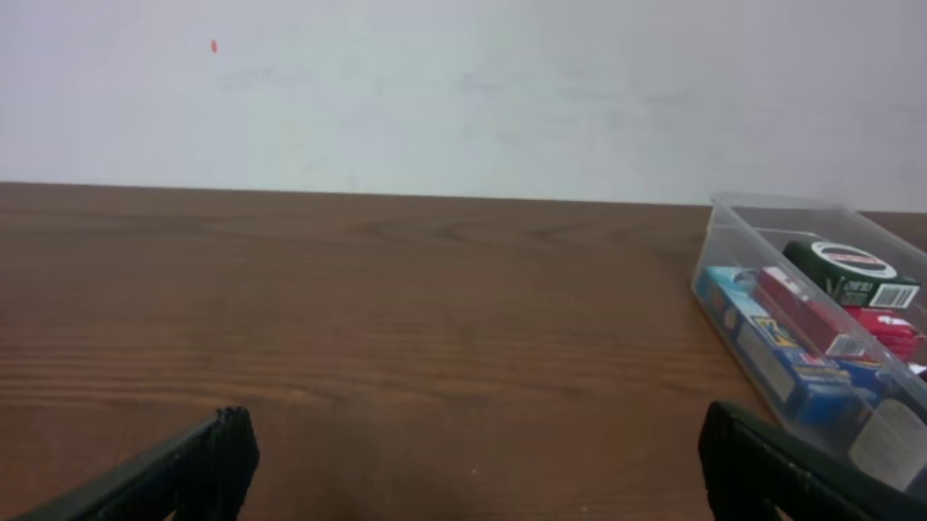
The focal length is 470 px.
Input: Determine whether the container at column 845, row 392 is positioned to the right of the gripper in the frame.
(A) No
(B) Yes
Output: (B)
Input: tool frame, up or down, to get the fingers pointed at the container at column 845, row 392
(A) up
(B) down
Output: (B)
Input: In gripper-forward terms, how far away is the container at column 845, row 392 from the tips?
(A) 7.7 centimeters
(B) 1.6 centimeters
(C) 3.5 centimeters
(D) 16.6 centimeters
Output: (D)
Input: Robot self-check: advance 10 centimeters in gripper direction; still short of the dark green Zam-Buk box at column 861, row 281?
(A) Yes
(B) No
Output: (A)
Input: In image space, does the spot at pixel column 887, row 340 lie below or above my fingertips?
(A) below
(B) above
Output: (B)
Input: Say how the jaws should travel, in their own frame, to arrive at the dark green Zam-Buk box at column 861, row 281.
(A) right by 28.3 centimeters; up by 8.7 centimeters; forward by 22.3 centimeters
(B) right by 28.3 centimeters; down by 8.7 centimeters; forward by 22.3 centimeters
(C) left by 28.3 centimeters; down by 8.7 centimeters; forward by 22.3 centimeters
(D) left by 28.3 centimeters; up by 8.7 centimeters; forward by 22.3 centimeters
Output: (B)
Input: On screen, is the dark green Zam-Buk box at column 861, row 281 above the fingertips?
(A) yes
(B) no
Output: (A)
